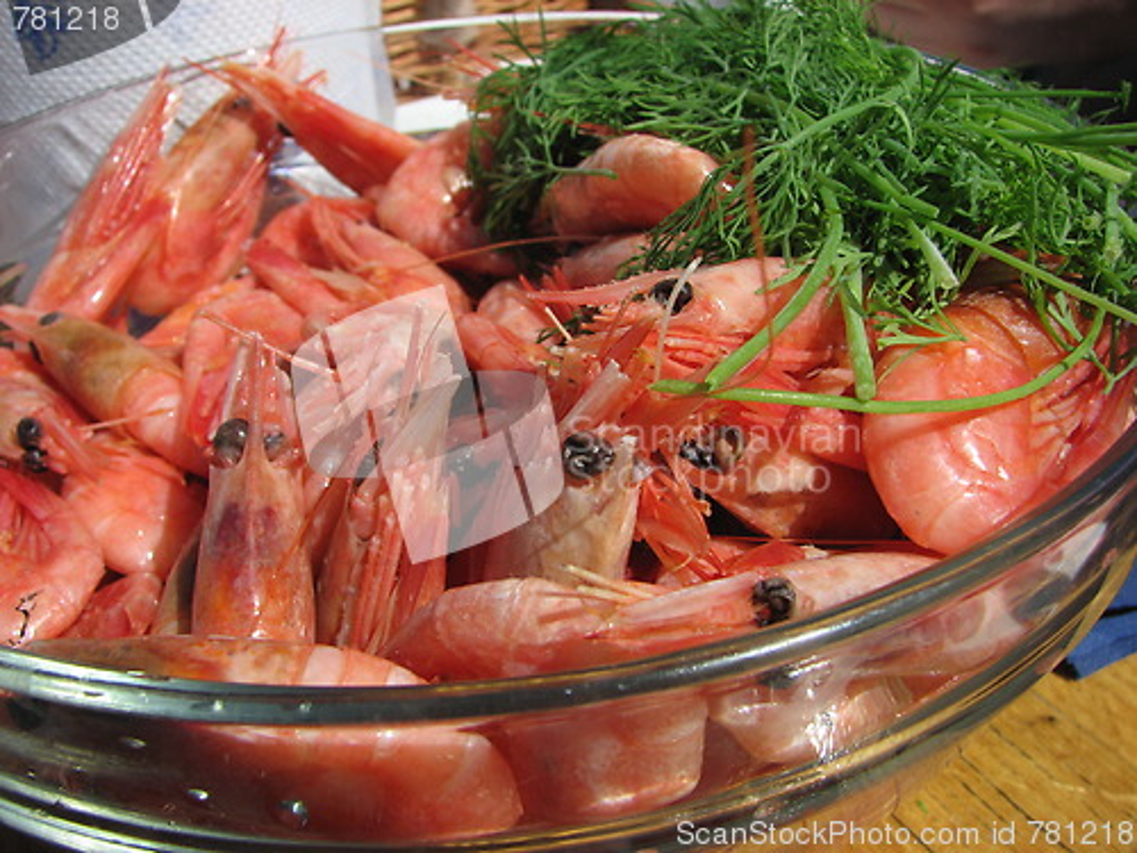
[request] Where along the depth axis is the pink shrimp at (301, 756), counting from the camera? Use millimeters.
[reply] Approximately 197 mm.
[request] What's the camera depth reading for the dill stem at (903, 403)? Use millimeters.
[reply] Approximately 230 mm.
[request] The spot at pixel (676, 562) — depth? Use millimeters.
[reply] Approximately 238 mm.
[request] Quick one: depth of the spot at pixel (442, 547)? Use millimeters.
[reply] Approximately 246 mm.
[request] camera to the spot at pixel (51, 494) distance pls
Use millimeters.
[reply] Approximately 292 mm.
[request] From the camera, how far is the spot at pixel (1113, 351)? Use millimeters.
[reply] Approximately 248 mm.
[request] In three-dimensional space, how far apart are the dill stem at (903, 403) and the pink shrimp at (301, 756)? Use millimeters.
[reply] Approximately 100 mm.
